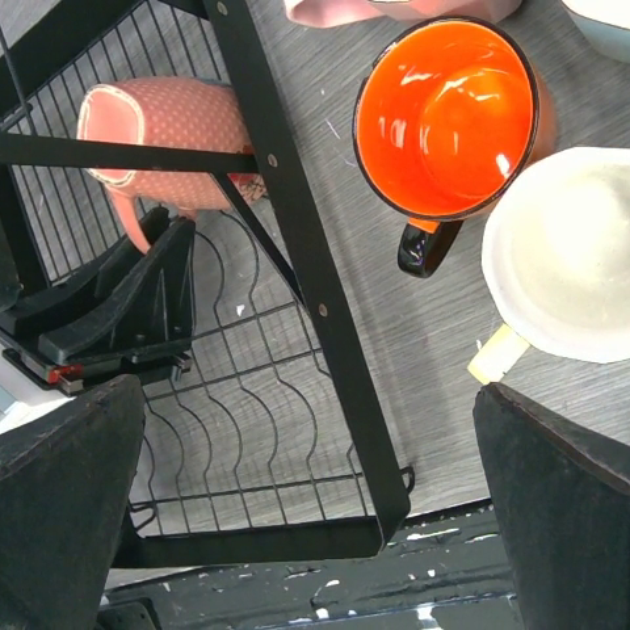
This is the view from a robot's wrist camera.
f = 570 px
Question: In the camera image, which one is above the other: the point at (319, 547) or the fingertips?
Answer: the fingertips

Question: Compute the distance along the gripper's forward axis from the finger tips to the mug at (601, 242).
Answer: 141 millimeters

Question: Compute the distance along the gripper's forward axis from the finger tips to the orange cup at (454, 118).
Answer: 219 millimeters

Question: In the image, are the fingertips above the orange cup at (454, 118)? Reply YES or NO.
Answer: NO

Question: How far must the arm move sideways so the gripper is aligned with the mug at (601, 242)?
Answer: 153 millimeters right

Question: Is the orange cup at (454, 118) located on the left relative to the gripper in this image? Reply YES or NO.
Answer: NO

